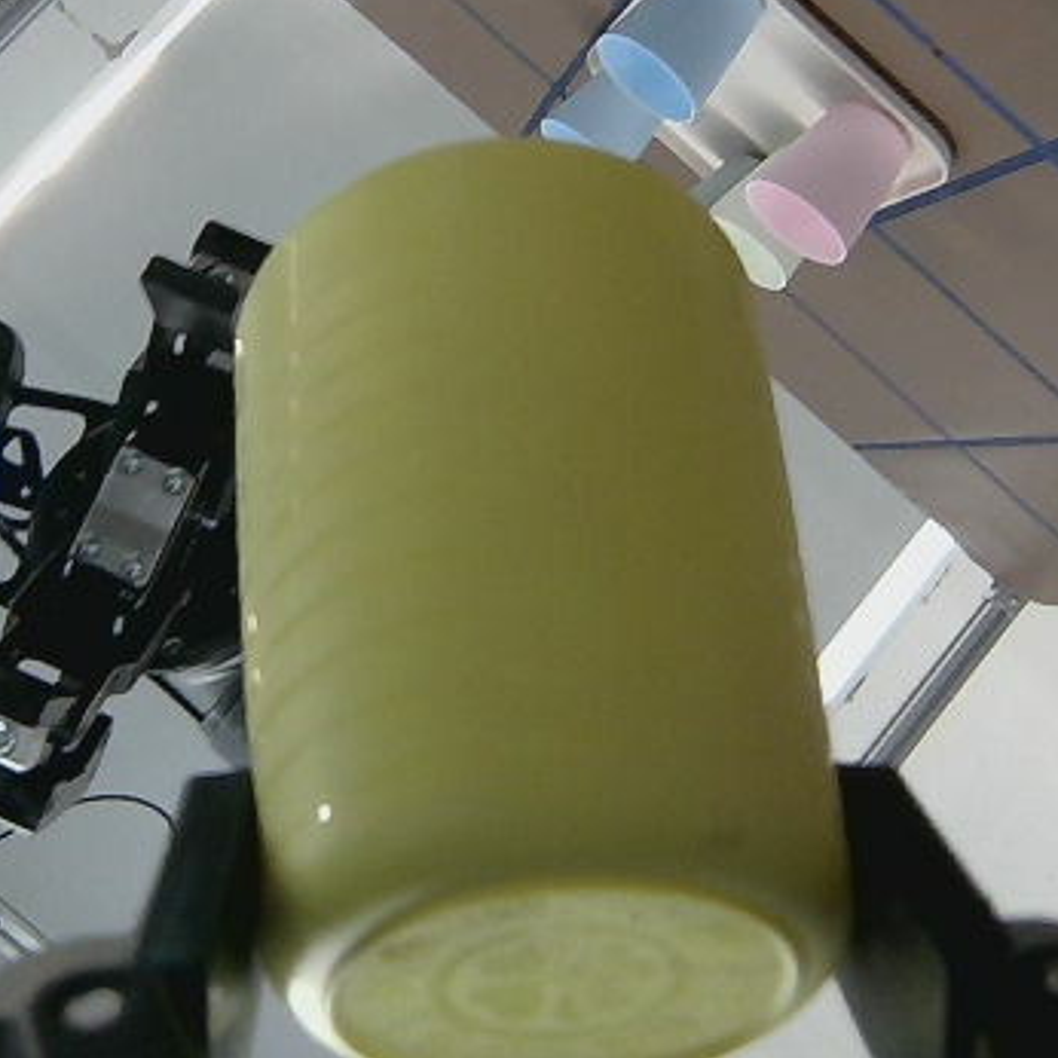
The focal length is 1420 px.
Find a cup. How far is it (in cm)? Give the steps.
Pixel: (821, 188)
Opposite edges: (782, 240), (876, 107)
Apparent size = sqrt((876 - 782)^2 + (240 - 107)^2) = 163 px
True size: about 10.0 cm
Distance = focal length * true size / apparent size = 1420 * 10.0 / 163 = 87.1 cm
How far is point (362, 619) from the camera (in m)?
0.14
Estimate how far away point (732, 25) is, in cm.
86.4
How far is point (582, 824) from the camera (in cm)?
12.4
